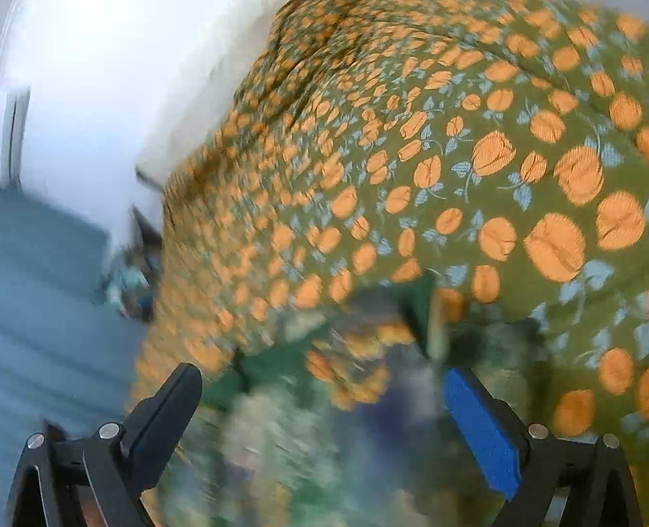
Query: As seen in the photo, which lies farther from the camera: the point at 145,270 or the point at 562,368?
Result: the point at 145,270
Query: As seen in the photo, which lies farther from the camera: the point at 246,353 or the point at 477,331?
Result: the point at 246,353
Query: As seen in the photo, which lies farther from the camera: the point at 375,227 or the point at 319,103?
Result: the point at 319,103
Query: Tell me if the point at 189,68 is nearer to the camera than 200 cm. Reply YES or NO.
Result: YES
